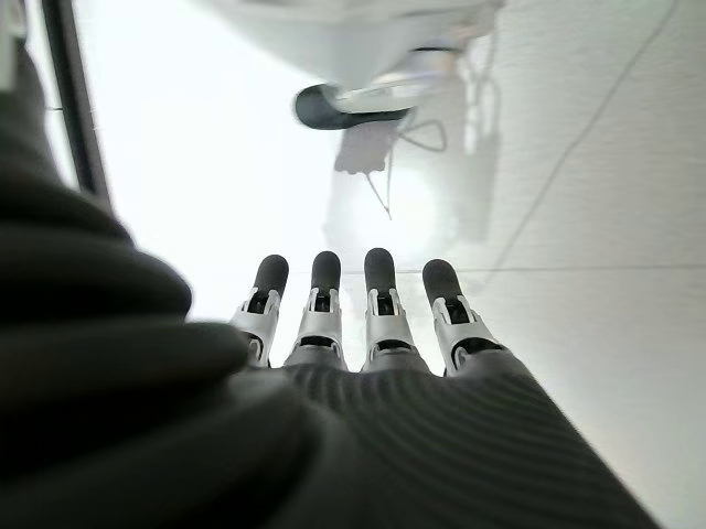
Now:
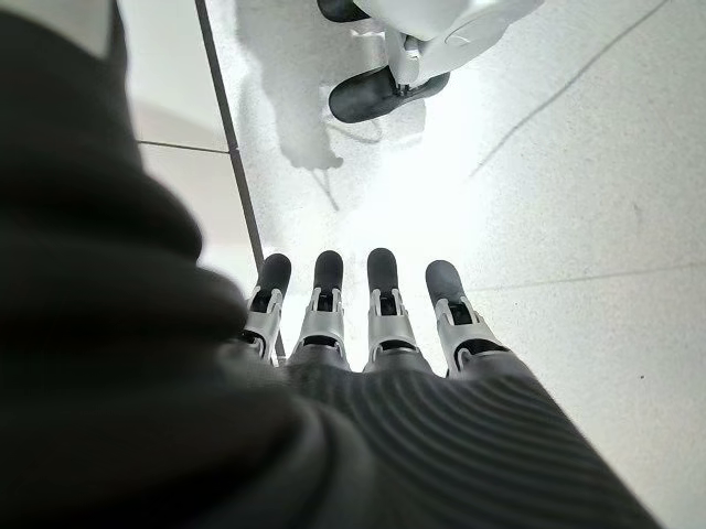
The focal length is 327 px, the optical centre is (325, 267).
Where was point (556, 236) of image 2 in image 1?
[388, 222]
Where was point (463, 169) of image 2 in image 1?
[307, 149]
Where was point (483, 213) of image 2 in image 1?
[325, 193]
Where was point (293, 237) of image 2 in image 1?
[155, 197]
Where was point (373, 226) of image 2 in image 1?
[227, 195]
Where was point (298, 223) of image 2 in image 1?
[159, 184]
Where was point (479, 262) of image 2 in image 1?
[320, 240]
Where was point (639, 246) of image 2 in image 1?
[463, 240]
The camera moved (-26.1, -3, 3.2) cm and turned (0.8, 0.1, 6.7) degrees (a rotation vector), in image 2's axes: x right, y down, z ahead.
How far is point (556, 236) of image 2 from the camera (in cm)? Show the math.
Same point in image 1: (388, 222)
Lens distortion: small
With the camera's turn undone = (388, 222) rotated by (-0.8, -0.1, -6.7) degrees = (382, 220)
Disparity in x = 382 - 556 = -174 px
Pixels from centre = 382 - 325 = 57 px
Depth = (focal length * move right - pixels from centre * move ahead) / disparity = (327 * (-26.1) - 57 * 3.2) / (-174) = (-8534.7 - 182.4) / (-174) = -8717.1 / (-174) = 50.1 cm
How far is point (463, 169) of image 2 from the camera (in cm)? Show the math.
Same point in image 1: (307, 149)
Lens distortion: small
With the camera's turn undone = (307, 149) rotated by (-0.8, -0.1, -6.7) degrees = (293, 157)
Disparity in x = 293 - 463 = -170 px
Pixels from centre = 293 - 325 = -32 px
Depth = (focal length * move right - pixels from centre * move ahead) / disparity = (327 * (-26.1) - (-32) * 3.2) / (-170) = (-8534.7 - (-102.4)) / (-170) = -8432.3 / (-170) = 49.6 cm
